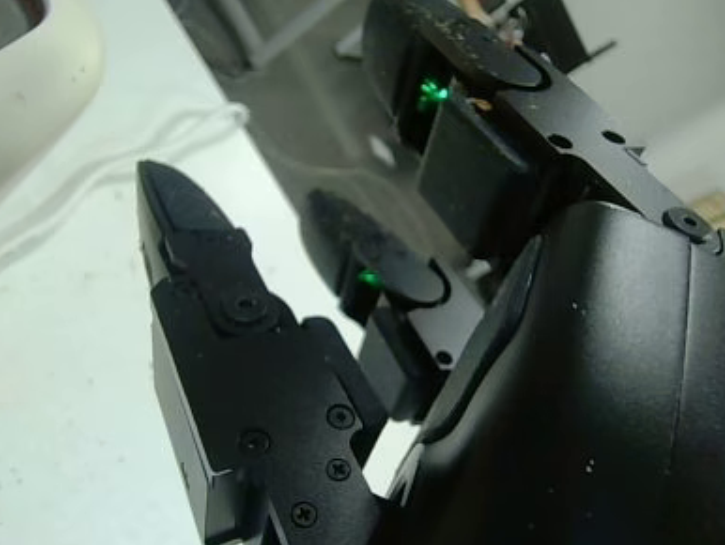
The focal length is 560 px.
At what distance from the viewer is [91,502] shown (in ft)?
0.876

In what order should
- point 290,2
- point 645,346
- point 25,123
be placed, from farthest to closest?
point 290,2
point 25,123
point 645,346

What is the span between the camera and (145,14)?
501 millimetres

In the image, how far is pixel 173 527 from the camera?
0.972 ft

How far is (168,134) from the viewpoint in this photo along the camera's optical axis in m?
0.447

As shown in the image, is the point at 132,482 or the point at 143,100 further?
the point at 143,100

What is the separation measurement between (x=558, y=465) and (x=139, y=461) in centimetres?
29.3

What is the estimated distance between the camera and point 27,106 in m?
0.134

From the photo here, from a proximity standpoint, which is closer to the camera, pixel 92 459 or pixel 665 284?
pixel 665 284

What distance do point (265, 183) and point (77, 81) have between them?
1.195ft

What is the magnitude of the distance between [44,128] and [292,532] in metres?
0.118

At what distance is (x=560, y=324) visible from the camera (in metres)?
0.064

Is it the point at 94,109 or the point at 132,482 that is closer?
the point at 132,482

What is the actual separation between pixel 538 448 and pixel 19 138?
0.129 metres

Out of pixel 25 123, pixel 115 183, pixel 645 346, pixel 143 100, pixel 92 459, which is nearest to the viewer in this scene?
pixel 645 346

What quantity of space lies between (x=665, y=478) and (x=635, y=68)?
12.303 ft

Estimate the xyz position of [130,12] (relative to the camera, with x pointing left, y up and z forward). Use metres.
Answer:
(0.184, 0.206, 0.484)

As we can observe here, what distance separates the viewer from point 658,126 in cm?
327.0

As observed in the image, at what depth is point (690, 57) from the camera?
10.409 feet

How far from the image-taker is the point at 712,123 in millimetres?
3175

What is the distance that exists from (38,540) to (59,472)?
1.23 inches

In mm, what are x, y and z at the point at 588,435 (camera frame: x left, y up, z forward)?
(-24, -17, 56)

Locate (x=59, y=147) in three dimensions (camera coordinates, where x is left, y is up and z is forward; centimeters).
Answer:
(18.0, 7.3, 35.6)
